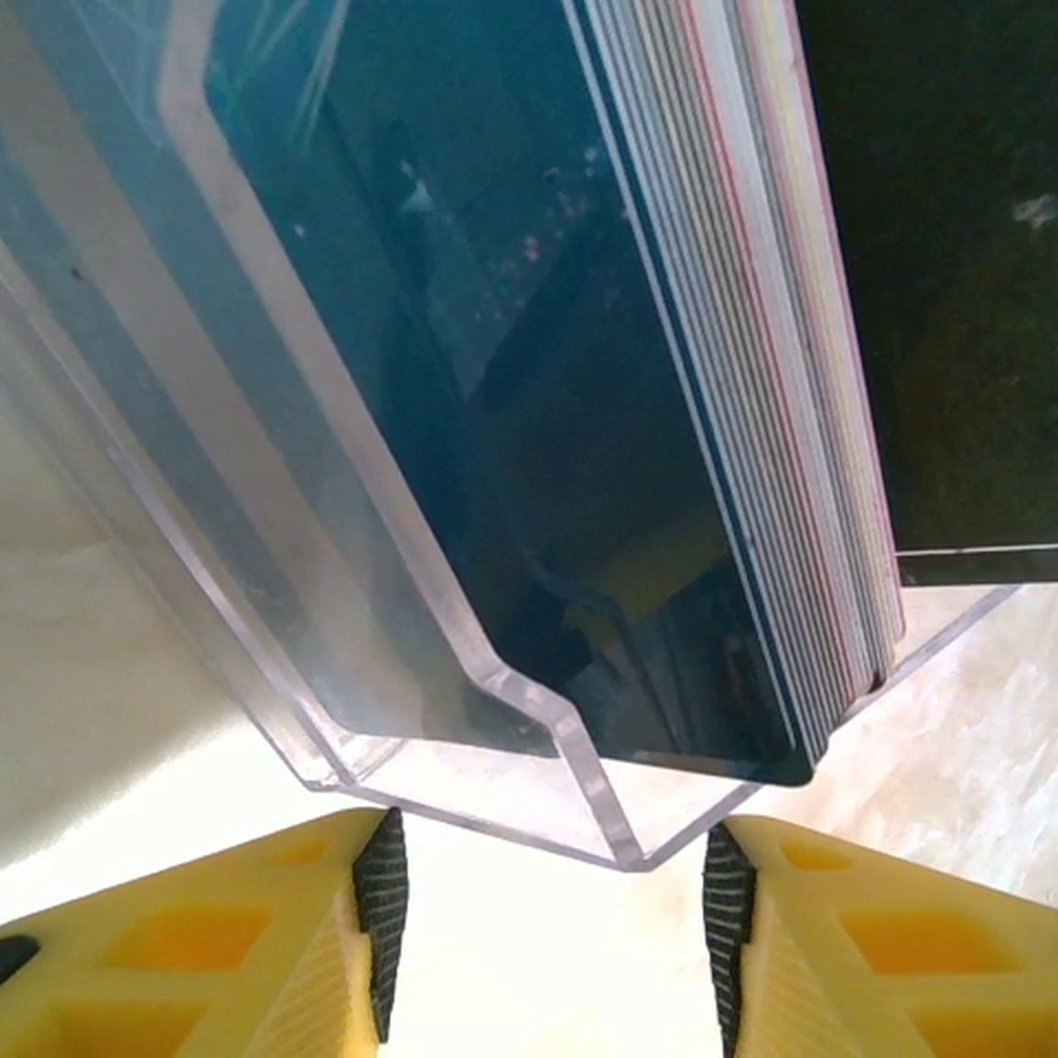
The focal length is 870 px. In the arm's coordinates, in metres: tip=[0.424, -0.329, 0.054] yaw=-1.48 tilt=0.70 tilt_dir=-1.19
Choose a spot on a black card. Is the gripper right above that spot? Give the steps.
Black card: pixel (986, 287)
Spot straight below the gripper: (404, 735)
Offset right in the picture ≈ 0.018 m
Offset up in the picture ≈ 0.060 m
Picture right, in the arm's axes = (cos(yaw), sin(yaw)) = (cos(-1.48), sin(-1.48)) = (0.091, -0.996)
Picture up, in the arm's axes = (-sin(yaw), cos(yaw)) = (0.996, 0.091)
Move = offset right × picture right + offset up × picture up = 0.018 × (0.091, -0.996) + 0.060 × (0.996, 0.091) = (0.061, -0.012) m
Goal = tip + move = (0.424, -0.329) + (0.061, -0.012) = (0.485, -0.341) m
Length of the move = √(0.061² + (-0.012)²) = 0.062 m
Lined up (within 0.02 m)? 0.062 ≥ 0.02, so no
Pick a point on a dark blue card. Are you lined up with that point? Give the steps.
Dark blue card: pixel (474, 400)
Spot straight below the gripper: (404, 735)
Offset right in the picture ≈ -0.018 m (measured in the arm's xy plane; from this camera angle, the point appears right of the landing spot)
Offset up in the picture ≈ 0.052 m
Picture right, in the arm's axes = (cos(yaw), sin(yaw)) = (cos(-1.48), sin(-1.48)) = (0.091, -0.996)
Picture up, in the arm's axes = (-sin(yaw), cos(yaw)) = (0.996, 0.091)
Move = offset right × picture right + offset up × picture up = -0.018 × (0.091, -0.996) + 0.052 × (0.996, 0.091) = (0.050, 0.023) m
Goal = tip + move = (0.424, -0.329) + (0.050, 0.023) = (0.474, -0.306) m
Length of the move = √(0.050² + 0.023²) = 0.055 m
Lined up (within 0.02 m)? 0.055 ≥ 0.02, so no
